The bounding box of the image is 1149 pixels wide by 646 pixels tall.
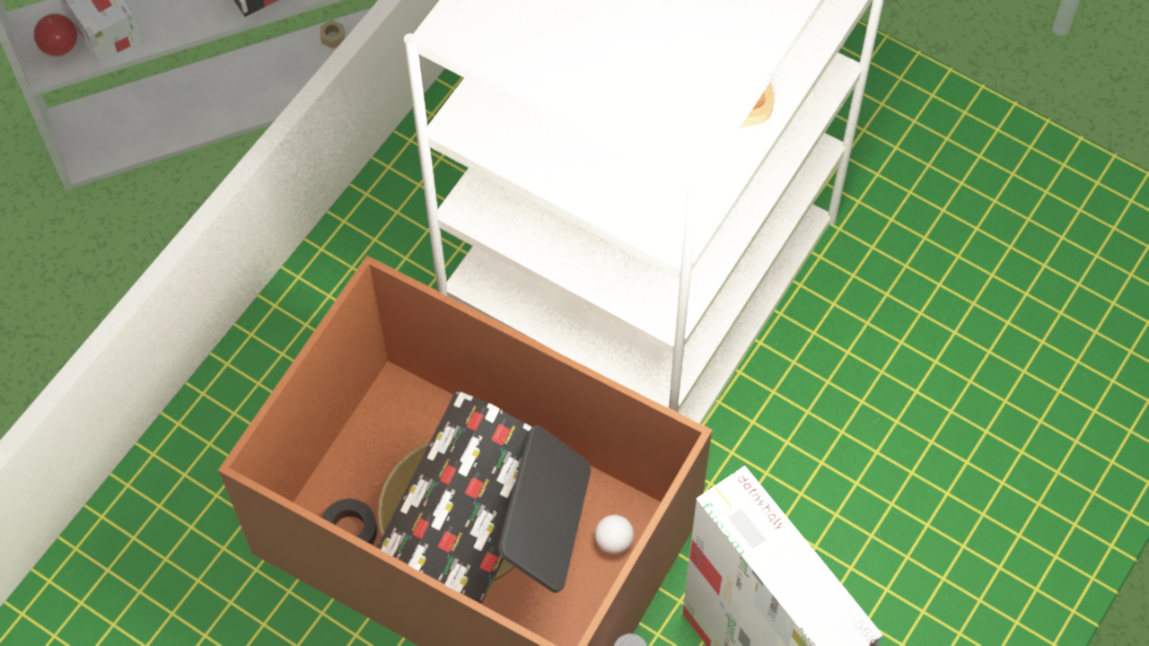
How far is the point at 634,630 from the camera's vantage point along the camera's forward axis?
2.081 meters

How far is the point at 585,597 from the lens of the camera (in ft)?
6.894

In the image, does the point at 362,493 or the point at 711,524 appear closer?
the point at 711,524

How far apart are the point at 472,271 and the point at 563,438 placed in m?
0.200

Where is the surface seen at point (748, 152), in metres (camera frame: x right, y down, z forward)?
(0.151, -0.149, 1.813)

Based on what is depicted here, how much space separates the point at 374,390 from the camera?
2206mm

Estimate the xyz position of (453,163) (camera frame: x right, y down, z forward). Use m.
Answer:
(-0.135, -0.179, 2.336)

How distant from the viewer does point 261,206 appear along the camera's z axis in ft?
7.071

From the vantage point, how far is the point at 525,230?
194.5cm

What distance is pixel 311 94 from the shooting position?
2.139 m

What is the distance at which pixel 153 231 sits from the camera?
3327 millimetres

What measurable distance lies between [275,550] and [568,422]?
318mm

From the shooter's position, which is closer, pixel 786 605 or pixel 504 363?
pixel 786 605

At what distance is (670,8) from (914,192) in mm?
689

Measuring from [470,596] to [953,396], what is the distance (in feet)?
1.882

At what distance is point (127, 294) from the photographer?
2.036 metres

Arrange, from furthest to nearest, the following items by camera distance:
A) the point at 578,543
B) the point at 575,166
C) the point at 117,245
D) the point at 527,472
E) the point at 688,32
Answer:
the point at 117,245, the point at 578,543, the point at 527,472, the point at 575,166, the point at 688,32
